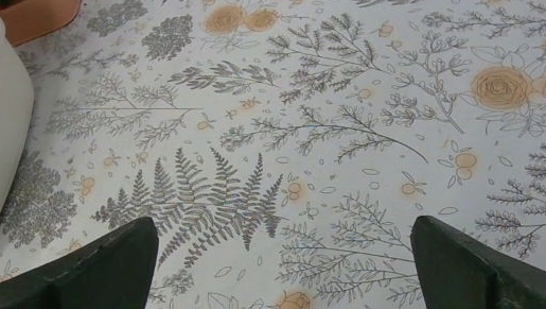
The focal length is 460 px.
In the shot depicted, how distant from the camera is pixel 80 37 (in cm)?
51.3

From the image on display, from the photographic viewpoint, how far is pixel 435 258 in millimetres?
126

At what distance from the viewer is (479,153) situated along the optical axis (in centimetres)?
29.9

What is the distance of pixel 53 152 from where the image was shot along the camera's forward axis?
0.423 m

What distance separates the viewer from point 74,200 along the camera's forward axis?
1.259ft

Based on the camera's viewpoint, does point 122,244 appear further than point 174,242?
No

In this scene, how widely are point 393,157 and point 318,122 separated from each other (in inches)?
2.60

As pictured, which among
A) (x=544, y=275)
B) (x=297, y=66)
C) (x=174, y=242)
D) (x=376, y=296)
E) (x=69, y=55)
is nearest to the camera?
(x=544, y=275)

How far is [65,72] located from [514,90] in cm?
42.3

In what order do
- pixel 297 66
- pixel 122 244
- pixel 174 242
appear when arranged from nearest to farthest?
pixel 122 244, pixel 174 242, pixel 297 66

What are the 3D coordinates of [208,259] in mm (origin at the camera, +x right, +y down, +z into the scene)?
(-45, 73, 317)

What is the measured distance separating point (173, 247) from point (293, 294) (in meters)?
0.098

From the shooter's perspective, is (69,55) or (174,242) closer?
(174,242)

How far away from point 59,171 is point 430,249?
0.363 metres

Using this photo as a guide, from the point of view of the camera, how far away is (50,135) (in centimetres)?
43.8

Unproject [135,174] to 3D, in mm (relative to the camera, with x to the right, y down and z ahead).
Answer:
(-113, 17, 380)

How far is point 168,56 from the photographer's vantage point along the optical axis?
17.72 inches

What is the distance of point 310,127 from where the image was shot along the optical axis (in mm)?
352

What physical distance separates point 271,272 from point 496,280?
21.9cm

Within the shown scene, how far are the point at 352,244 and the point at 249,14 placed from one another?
0.259 metres

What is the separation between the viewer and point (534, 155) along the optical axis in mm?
286

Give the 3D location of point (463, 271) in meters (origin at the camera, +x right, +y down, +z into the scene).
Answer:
(0.045, 0.028, 0.106)

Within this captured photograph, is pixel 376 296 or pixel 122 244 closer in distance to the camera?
pixel 122 244
